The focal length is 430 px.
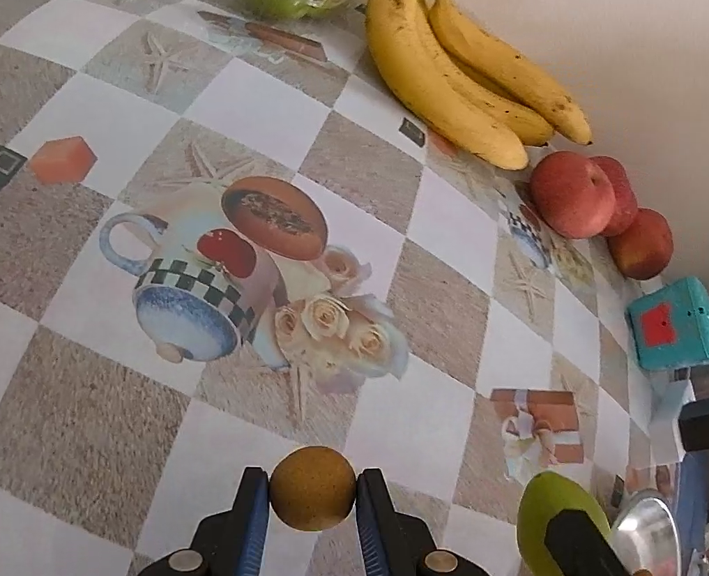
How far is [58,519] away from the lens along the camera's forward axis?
0.103 metres

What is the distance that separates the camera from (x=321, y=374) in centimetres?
17.8

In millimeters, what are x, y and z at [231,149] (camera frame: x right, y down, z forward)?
(-58, -70, 199)

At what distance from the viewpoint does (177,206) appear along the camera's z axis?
174 millimetres

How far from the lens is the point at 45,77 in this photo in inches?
6.34

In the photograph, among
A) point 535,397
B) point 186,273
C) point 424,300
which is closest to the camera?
point 186,273

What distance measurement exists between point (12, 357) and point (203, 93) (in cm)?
16.2

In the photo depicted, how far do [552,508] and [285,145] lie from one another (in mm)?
207

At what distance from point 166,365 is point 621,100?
46.2 cm

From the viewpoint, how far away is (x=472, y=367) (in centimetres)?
22.5

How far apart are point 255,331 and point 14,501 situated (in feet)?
0.379

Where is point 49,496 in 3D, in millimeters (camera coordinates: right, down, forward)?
(-103, 67, 105)

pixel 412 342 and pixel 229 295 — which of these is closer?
pixel 229 295

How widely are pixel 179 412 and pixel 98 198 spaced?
98 millimetres

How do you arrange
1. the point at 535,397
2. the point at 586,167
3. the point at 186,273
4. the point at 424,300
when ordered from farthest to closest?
the point at 586,167, the point at 535,397, the point at 424,300, the point at 186,273

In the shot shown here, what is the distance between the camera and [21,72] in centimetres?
15.4

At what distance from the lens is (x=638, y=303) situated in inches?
14.56

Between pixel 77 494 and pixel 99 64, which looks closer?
pixel 77 494

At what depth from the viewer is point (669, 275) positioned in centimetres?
46.1

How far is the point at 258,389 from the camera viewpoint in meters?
0.162

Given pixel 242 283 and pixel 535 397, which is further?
pixel 535 397

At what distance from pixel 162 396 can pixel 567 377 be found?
0.848 ft

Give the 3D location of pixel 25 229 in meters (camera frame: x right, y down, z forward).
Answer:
(-0.130, -0.031, 0.135)
